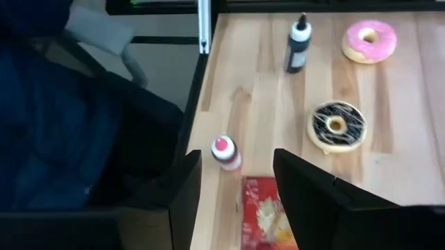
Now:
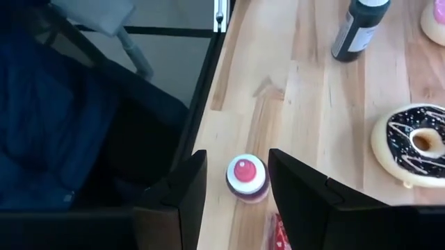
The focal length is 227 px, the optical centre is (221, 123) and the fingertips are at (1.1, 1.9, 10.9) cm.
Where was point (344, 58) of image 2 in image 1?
[291, 71]
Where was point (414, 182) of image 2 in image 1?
[329, 150]
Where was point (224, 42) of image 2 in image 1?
[208, 61]
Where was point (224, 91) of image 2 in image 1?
[209, 97]
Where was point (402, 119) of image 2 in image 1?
[321, 111]
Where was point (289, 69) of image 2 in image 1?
[254, 80]
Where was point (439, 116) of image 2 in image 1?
[343, 108]
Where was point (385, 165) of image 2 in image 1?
[314, 141]
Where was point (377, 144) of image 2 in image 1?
[309, 127]
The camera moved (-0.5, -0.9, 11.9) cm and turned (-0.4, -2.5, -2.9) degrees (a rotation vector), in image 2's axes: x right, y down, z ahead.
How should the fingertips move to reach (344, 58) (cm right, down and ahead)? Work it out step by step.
In image 1: (291, 71)
Lens distortion: small
With the camera's turn undone = (291, 71) rotated by (0.4, 2.5, 2.9) degrees = (305, 72)
Disparity in x = 305 - 344 = -39 px
Pixels from centre = 305 - 221 = 84 px
Depth = (focal length * move right - pixels from centre * move ahead) / disparity = (227 * (-0.5) - 84 * 11.9) / (-39) = (-113.5 - 999.6) / (-39) = -1113.1 / (-39) = 28.5 cm
Right of the camera: about 15.6 cm
Down from the camera: about -8.2 cm
Offset = (right, down, depth) - fingertips = (15.6, -8.2, 28.5) - (1.1, 1.9, 10.9) = (14.5, -10.1, 17.6) cm
If I closed now, would that point be between the fingertips? no
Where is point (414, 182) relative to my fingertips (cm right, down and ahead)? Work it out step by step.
In image 1: (329, 150)
Lens distortion: small
With the camera's turn undone = (329, 150) rotated by (0.4, 2.5, 2.9) degrees = (340, 155)
Disparity in x = 340 - 414 = -74 px
Pixels from centre = 340 - 221 = 119 px
Depth = (focal length * move right - pixels from centre * move ahead) / disparity = (227 * (-0.5) - 119 * 11.9) / (-74) = (-113.5 - 1416.1) / (-74) = -1529.6 / (-74) = 20.7 cm
Right of the camera: about 17.8 cm
Down from the camera: about 5.5 cm
Offset = (right, down, depth) - fingertips = (17.8, 5.5, 20.7) - (1.1, 1.9, 10.9) = (16.7, 3.6, 9.8) cm
If I closed now, would that point be between the fingertips? no
